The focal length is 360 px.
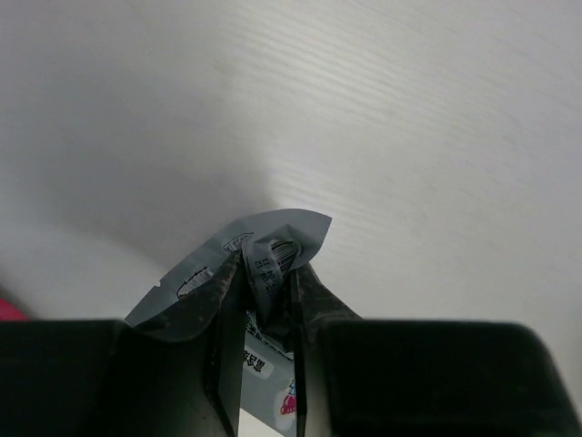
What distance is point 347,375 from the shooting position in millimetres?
35

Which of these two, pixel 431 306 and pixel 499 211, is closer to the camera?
pixel 499 211

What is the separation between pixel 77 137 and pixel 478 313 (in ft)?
0.817

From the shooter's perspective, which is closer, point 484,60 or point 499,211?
point 484,60

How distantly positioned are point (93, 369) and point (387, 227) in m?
0.169

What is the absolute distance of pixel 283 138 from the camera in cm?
15.0

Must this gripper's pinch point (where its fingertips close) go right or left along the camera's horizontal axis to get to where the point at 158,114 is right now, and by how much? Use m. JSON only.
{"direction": "left", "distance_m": 0.042}

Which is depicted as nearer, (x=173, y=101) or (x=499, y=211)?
(x=173, y=101)

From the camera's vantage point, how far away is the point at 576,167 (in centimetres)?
19.8

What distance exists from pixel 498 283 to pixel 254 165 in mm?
180

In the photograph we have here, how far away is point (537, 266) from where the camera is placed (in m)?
0.229

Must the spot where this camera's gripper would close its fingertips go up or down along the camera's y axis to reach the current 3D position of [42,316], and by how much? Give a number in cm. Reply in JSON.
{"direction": "down", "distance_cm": 2.6}

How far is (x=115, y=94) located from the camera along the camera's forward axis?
0.417 feet

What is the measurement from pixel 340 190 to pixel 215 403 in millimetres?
117

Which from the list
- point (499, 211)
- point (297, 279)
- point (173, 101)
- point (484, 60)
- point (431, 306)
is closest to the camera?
point (297, 279)

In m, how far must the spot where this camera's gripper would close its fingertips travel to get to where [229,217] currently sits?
0.029

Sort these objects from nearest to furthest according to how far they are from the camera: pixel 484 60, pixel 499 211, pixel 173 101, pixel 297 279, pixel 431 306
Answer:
pixel 297 279 < pixel 173 101 < pixel 484 60 < pixel 499 211 < pixel 431 306

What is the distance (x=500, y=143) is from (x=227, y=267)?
15.0 centimetres

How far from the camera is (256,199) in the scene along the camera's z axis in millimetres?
160

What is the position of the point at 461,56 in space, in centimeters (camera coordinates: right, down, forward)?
(7.7, -7.1, 15.3)

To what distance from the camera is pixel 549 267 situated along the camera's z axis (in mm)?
232

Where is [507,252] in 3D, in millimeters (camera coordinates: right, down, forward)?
(137, 19, 216)

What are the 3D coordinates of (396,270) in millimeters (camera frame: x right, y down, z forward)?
(63, 27, 201)

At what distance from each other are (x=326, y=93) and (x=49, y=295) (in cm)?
14.9

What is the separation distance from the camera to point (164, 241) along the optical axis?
0.155 m

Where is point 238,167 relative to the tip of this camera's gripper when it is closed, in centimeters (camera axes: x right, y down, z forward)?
(-1.4, -4.0, 0.2)

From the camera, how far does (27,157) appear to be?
0.128 m
